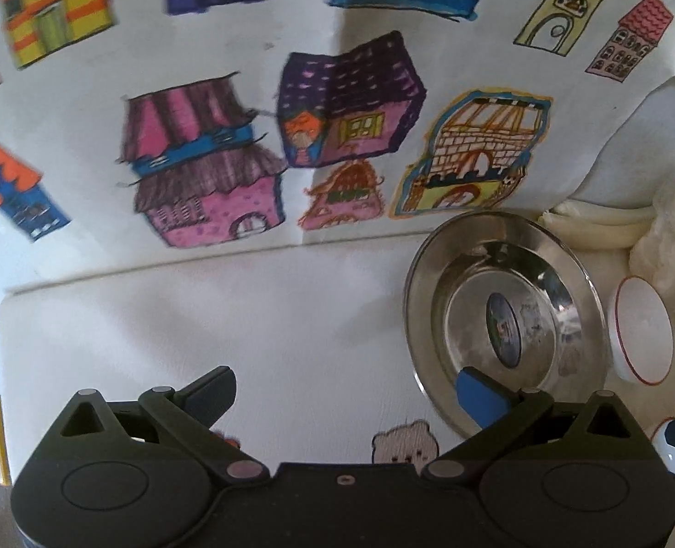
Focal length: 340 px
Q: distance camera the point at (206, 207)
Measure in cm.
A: Roughly 16.8cm.
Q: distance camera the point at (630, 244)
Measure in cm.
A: Roughly 23.5cm.
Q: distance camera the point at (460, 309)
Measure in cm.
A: Roughly 20.9cm.
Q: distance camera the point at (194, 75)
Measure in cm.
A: Roughly 9.8cm.
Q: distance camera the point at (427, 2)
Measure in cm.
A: Roughly 8.7cm.
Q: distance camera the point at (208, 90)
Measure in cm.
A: Roughly 10.6cm.
